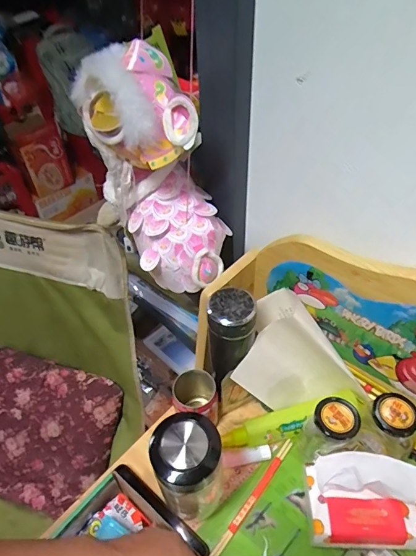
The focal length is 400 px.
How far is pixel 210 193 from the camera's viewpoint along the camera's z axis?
605mm

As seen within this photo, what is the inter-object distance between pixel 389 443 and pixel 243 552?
0.758 ft

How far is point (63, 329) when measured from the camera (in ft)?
3.09

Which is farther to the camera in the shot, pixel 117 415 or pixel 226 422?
pixel 117 415

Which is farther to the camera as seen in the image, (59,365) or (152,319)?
(152,319)

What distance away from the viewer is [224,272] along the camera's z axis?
559mm

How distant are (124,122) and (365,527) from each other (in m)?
0.54

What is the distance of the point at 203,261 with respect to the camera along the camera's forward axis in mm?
530

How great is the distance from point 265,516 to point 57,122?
196.8cm

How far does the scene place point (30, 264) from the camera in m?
0.89

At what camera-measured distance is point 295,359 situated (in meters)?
0.58

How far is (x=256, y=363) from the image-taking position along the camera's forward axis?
557 millimetres

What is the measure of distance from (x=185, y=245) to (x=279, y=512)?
374 mm

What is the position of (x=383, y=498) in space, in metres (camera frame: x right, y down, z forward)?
(0.212, 0.266, 0.477)

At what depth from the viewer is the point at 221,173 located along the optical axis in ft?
1.88

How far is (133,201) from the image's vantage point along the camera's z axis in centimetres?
55.4

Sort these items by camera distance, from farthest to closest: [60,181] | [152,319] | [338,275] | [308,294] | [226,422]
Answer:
[60,181] > [152,319] > [226,422] > [308,294] > [338,275]

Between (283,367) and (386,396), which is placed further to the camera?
(283,367)

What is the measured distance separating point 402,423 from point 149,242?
15.52 inches

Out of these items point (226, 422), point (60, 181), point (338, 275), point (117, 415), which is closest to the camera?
point (338, 275)

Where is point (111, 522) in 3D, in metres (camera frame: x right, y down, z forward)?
(-0.112, 0.285, 0.461)

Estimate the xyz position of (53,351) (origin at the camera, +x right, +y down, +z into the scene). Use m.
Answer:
(-0.385, 0.183, 0.992)

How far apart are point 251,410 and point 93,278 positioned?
1.334 feet
